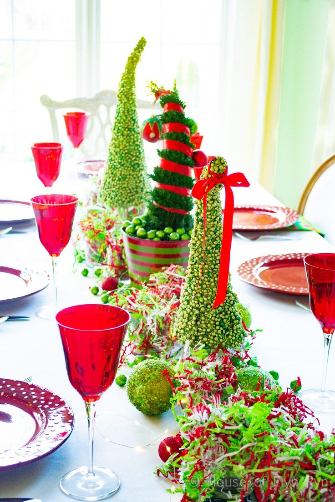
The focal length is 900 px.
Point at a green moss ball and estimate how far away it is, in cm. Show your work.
Position in the image: (149, 387)
Edge pixels: (147, 359), (151, 414)
Size in the image = √((151 - 147)² + (414 - 359)²) = 55 px
Physical size ≈ 9.3 cm
Depth = focal length · physical size / size in the image = 900 · 9.3 / 55 = 152.2 cm
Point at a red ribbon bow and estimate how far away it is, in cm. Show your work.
Position in the image: (228, 222)
Edge pixels: (214, 157), (220, 303)
Size in the image = √((220 - 214)² + (303 - 157)²) = 146 px
Physical size ≈ 25.7 cm
Depth = focal length · physical size / size in the image = 900 · 25.7 / 146 = 158.4 cm
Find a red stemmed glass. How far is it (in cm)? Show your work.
Position in the image: (53, 233)
Edge pixels: (49, 318), (56, 193)
Size in the image = √((56 - 49)² + (318 - 193)²) = 125 px
Physical size ≈ 25.6 cm
Depth = focal length · physical size / size in the image = 900 · 25.6 / 125 = 184.3 cm
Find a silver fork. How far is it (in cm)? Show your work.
Position in the image: (266, 237)
Edge pixels: (236, 236), (299, 239)
Size in the image = √((299 - 236)² + (239 - 236)²) = 63 px
Physical size ≈ 17.4 cm
Depth = focal length · physical size / size in the image = 900 · 17.4 / 63 = 248.6 cm
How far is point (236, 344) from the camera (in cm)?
162.2
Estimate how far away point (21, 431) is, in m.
1.457
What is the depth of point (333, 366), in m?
1.725
